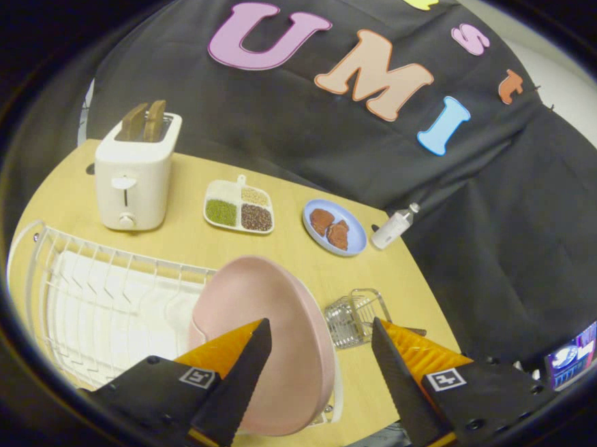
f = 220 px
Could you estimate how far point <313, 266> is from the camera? 524 mm
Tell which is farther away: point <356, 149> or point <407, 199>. point <407, 199>
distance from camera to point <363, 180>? 945 mm
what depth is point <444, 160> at 871 mm
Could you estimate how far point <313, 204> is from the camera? 697 mm
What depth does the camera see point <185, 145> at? 715 mm
